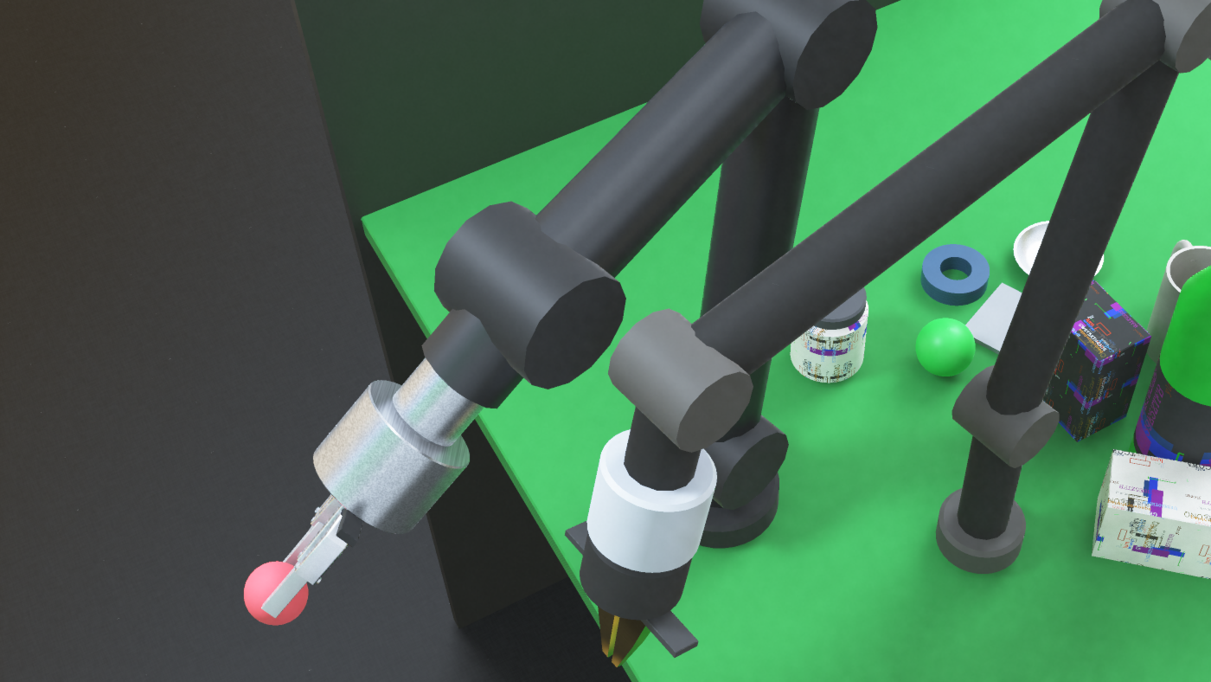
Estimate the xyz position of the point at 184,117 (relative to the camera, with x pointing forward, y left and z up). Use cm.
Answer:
(322.3, 84.7, 45.0)

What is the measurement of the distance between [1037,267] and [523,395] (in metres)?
0.572

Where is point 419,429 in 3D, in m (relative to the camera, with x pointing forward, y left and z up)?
(1.020, 0.118, -0.056)

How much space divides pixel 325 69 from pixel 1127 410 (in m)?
0.845

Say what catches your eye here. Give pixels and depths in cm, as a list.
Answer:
- ball (265, 588): 106.6 cm

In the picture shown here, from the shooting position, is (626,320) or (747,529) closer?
(747,529)

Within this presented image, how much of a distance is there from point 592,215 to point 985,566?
0.596 metres

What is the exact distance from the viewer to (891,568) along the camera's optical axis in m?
1.433

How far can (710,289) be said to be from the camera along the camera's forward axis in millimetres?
1274

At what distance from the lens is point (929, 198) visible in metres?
0.964

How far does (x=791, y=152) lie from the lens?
3.799 ft

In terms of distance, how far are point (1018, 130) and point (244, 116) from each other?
8.057 feet

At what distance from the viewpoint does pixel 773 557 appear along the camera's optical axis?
144.7cm

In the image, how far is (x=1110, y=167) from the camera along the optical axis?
110.7 cm

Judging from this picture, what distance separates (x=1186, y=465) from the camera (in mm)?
1389

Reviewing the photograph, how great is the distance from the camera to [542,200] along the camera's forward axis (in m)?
1.753

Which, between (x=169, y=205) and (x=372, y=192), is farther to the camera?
(x=169, y=205)

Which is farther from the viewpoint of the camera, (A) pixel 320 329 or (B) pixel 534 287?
(A) pixel 320 329
